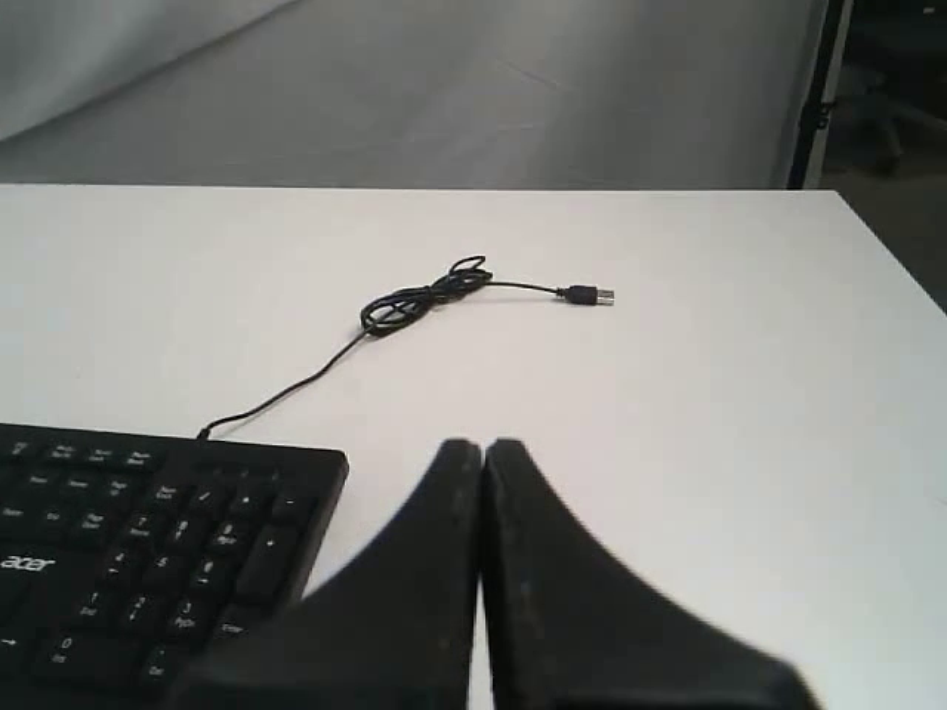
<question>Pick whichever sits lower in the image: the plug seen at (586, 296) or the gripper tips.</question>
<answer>The gripper tips.</answer>
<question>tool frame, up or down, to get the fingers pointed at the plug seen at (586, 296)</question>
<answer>Down.</answer>
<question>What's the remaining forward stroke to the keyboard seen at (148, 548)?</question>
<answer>14.5 cm.</answer>
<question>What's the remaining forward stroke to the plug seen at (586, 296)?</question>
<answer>35.5 cm.</answer>
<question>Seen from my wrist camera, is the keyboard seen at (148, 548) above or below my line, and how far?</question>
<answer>11.3 cm down.</answer>
